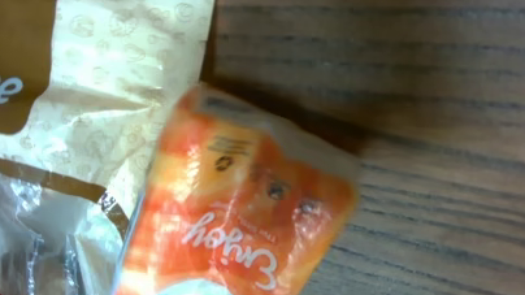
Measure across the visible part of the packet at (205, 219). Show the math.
True size: about 4.5 cm
Endpoints: (145, 193), (314, 267)
Size in the image = sqrt((314 - 145)^2 + (267 - 193)^2) = 184 px
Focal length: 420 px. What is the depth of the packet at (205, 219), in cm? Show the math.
Depth = focal length * true size / size in the image = 420 * 4.5 / 184 = 10.3 cm
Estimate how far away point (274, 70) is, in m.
0.12
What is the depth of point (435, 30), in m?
0.11
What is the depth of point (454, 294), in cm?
13.1
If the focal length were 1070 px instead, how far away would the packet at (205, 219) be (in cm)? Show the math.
Depth = focal length * true size / size in the image = 1070 * 4.5 / 184 = 26.2 cm
